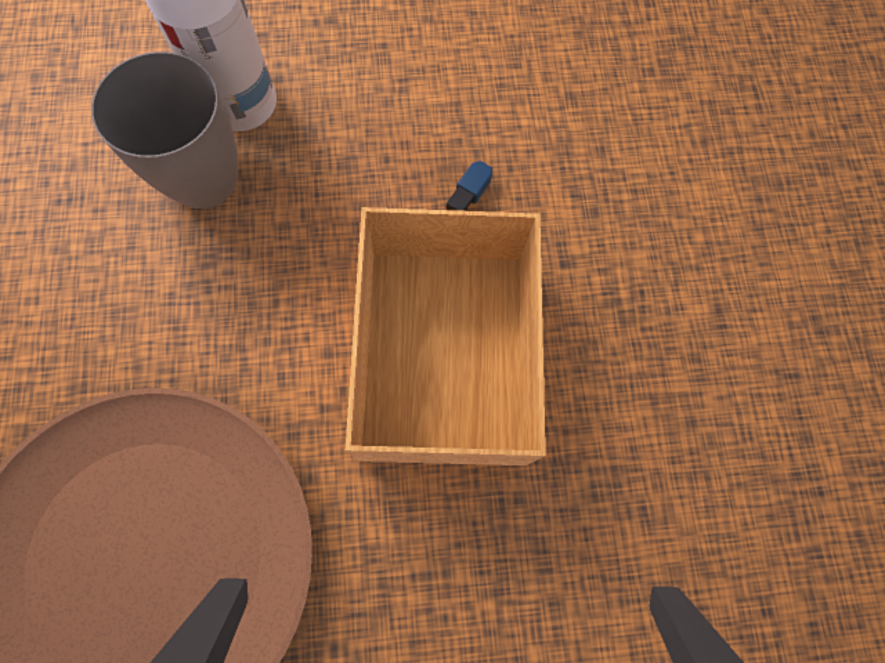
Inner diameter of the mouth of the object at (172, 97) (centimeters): 7.3 cm
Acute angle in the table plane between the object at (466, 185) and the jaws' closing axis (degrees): 58 deg
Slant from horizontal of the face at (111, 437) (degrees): 20 deg
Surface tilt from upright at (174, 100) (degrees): 7 deg
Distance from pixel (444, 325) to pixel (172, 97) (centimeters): 24.2 cm
